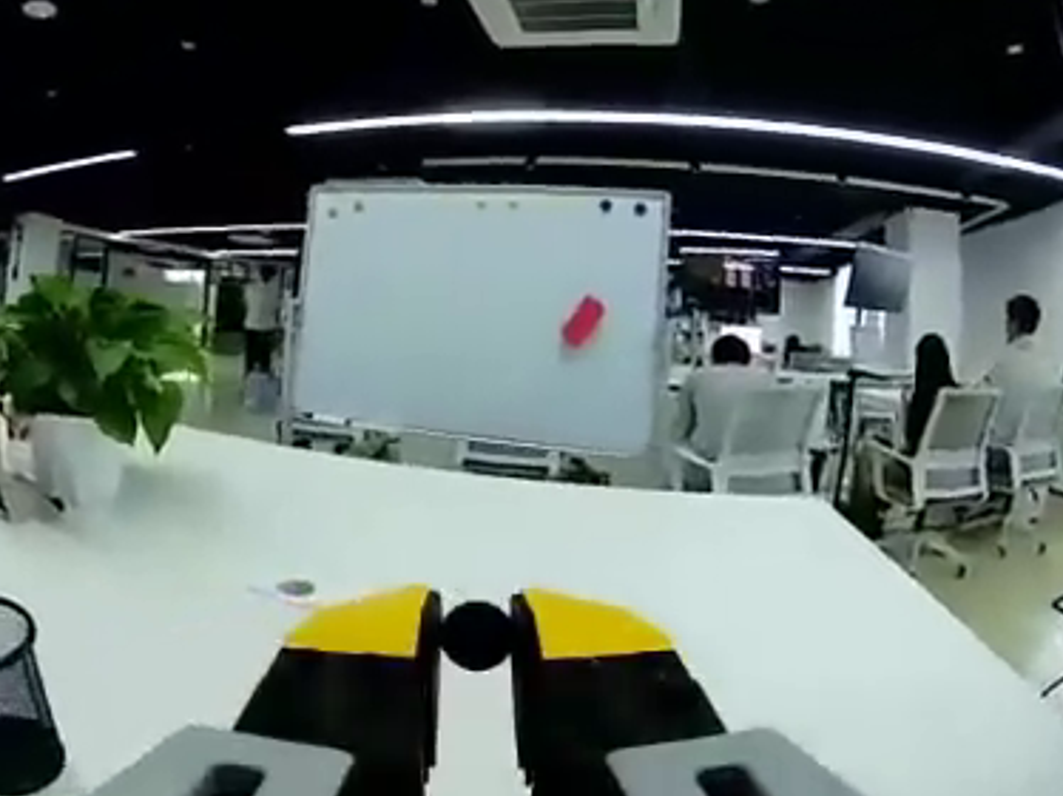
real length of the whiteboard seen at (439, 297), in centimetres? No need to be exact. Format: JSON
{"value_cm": 93}

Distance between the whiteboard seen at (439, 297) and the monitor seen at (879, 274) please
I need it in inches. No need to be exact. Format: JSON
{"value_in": 130}

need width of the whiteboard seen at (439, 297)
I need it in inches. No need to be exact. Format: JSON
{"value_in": 24}

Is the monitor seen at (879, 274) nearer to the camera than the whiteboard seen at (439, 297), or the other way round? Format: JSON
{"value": "whiteboard"}

